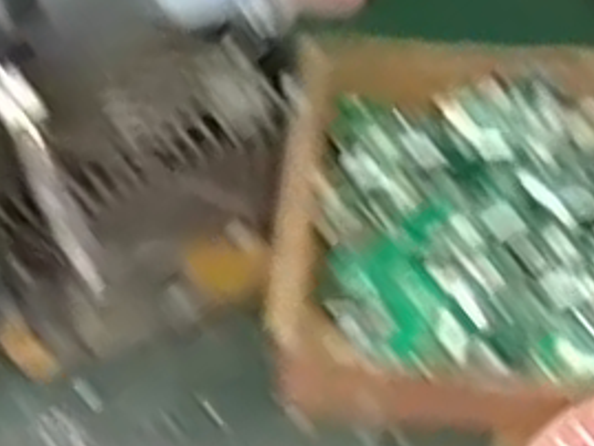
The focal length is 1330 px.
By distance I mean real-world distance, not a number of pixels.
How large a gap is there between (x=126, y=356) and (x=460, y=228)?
0.133 meters

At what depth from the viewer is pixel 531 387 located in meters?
0.442

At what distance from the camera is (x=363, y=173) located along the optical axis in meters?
0.512

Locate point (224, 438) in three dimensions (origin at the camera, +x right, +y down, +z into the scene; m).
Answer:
(-0.026, 0.078, 0.480)

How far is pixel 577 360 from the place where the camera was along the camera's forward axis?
0.450 meters

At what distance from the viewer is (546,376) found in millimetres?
450

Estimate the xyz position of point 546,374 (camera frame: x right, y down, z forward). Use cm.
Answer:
(8.4, 5.1, 45.1)

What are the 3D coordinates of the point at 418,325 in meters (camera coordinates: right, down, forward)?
(0.043, 0.036, 0.470)

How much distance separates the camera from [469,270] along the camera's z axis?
19.05 inches

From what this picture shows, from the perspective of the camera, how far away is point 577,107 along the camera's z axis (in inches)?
20.13

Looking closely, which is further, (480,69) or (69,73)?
(480,69)

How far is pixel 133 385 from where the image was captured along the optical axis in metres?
0.493

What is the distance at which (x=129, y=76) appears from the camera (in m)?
0.459

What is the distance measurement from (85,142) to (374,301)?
0.119 m

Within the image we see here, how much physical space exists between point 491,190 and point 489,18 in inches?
7.01

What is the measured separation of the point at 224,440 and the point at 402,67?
0.527ft

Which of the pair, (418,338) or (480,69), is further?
(480,69)

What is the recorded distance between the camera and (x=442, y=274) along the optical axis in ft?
1.592

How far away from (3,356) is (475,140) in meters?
0.197
